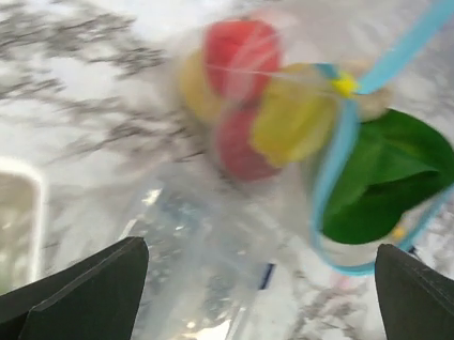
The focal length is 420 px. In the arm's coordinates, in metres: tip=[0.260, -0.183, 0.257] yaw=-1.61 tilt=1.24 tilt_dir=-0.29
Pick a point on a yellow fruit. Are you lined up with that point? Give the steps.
Yellow fruit: at (299, 106)
Spot straight below the gripper: (91, 294)
Gap right in the picture ~ 0.086 m
Gap up in the picture ~ 0.123 m
Picture right, in the arm's axes = (cos(yaw), sin(yaw)) = (cos(-1.61), sin(-1.61)) = (-0.039, -0.999)
Picture up, in the arm's axes = (-sin(yaw), cos(yaw)) = (0.999, -0.039)
Move = gap right * picture right + gap up * picture up = 0.086 * (-0.039, -0.999) + 0.123 * (0.999, -0.039) = (0.120, -0.091) m
Goal = tip + move = (0.260, -0.183) + (0.120, -0.091) = (0.380, -0.274) m
Distance to move = sqrt(0.120**2 + (-0.091)**2) = 0.151 m
Lined up (within 0.02 m)? 0.151 >= 0.02, so no
